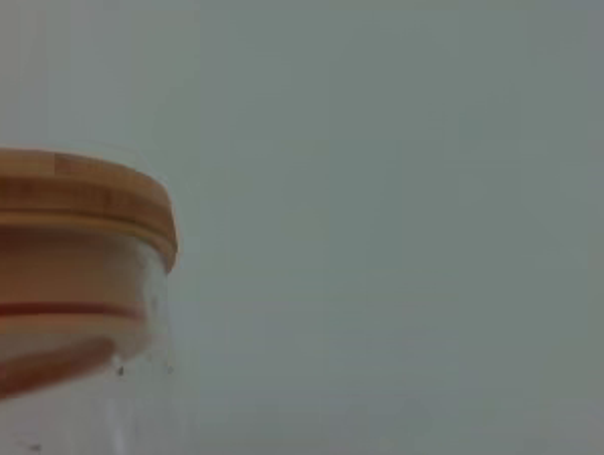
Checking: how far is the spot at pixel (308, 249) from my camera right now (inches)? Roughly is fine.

~16 in

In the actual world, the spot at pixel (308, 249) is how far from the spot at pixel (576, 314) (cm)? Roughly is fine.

~9 cm

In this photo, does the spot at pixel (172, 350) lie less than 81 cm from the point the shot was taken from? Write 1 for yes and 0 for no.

1

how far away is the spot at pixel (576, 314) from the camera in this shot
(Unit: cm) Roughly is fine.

~40 cm

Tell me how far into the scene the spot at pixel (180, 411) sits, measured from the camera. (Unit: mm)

~413 mm

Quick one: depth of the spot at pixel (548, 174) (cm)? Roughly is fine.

~40 cm

